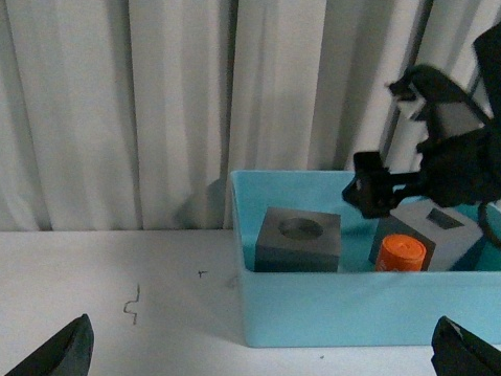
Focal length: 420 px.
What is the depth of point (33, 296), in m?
0.50
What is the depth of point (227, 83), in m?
0.52
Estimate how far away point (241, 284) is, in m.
0.41
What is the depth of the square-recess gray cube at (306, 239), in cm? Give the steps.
True size ≈ 8.7 cm
Opposite edges: (257, 239), (340, 239)
Apparent size = 340 - 257 = 83 px
Distance from the camera = focal length × true size / apparent size = 420 × 8.7 / 83 = 44.0 cm
